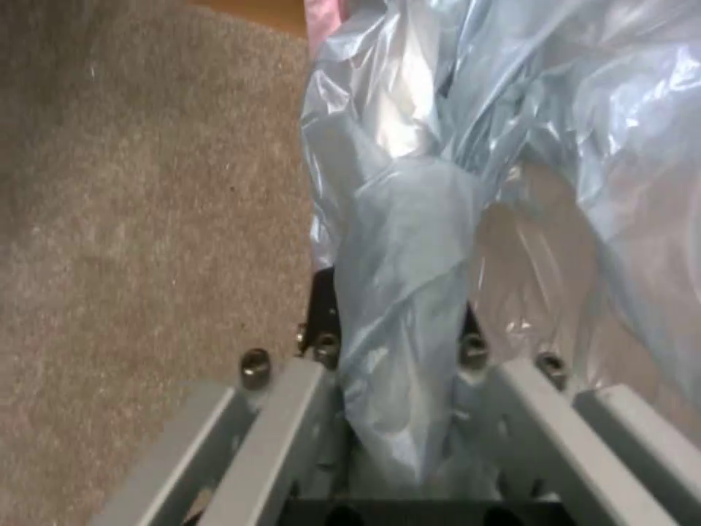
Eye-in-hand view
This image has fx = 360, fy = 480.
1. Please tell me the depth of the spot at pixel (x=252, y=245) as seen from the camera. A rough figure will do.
approximately 0.38 metres
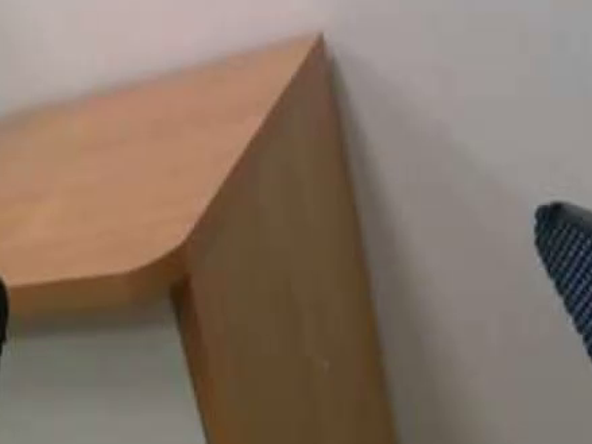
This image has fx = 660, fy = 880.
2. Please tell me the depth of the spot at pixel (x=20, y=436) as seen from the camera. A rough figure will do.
approximately 0.37 metres
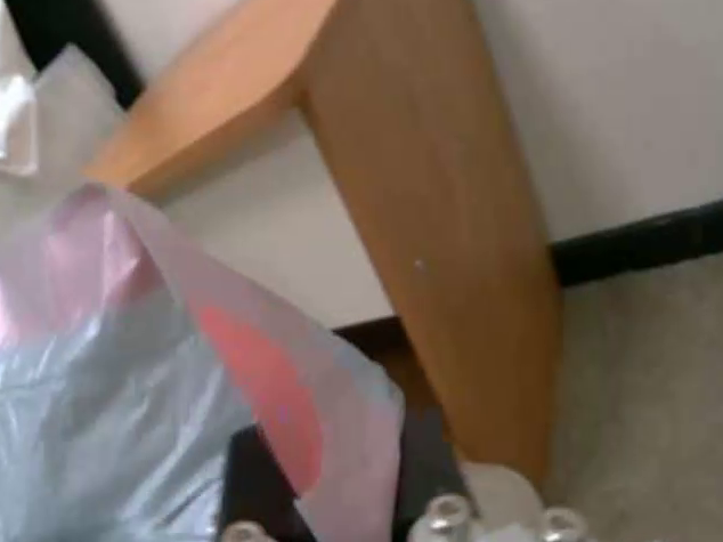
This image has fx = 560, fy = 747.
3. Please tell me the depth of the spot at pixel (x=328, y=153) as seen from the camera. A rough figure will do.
approximately 0.39 metres
